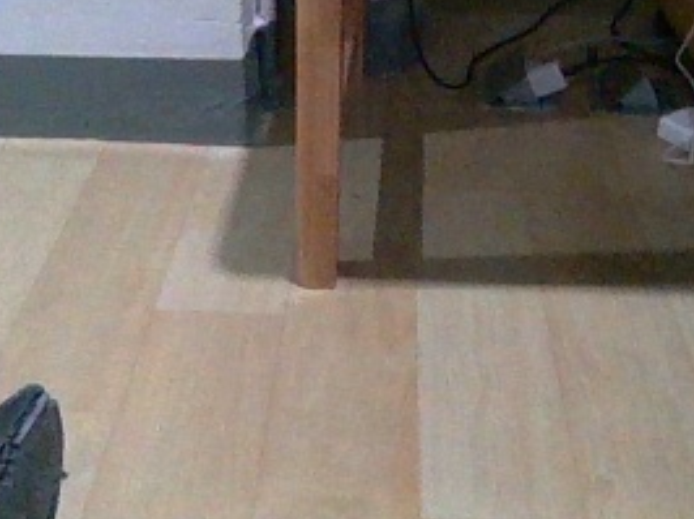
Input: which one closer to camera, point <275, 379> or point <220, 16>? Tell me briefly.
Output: Looks like point <275, 379>.
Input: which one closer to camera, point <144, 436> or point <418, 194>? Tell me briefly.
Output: Looks like point <144, 436>.
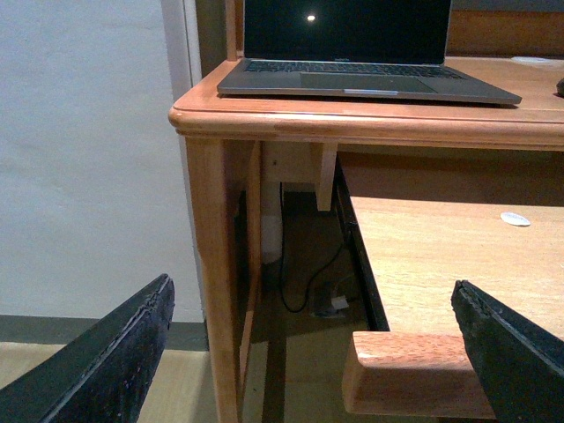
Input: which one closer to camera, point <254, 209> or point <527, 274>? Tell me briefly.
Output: Looks like point <527, 274>.
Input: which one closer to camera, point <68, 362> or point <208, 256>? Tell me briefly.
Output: Looks like point <68, 362>.
